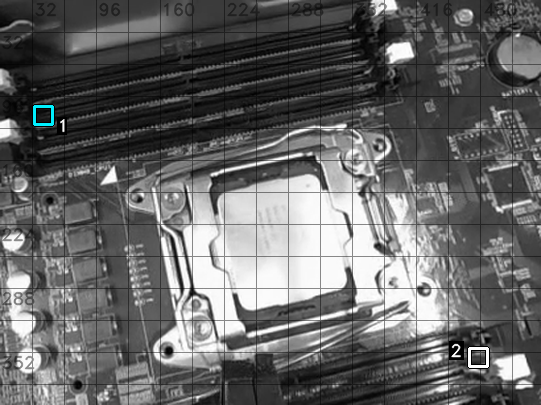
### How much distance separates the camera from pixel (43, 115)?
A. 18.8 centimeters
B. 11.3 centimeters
A.

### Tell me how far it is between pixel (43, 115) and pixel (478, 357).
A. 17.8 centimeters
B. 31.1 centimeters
A.

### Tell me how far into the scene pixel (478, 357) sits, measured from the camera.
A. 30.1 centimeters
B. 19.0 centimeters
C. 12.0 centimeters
B.

